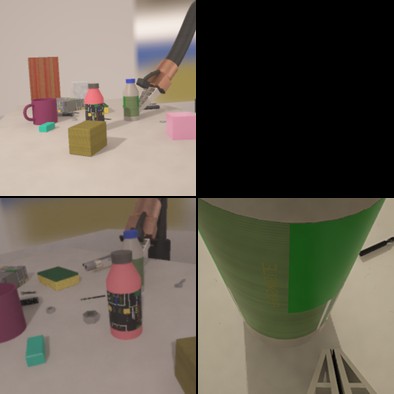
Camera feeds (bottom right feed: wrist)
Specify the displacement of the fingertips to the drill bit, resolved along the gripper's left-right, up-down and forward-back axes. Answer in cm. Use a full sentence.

In gripper coordinates, the offset from the fingertips to the drill bit is 4.3 cm to the right, 5.7 cm up and 6.6 cm forward.

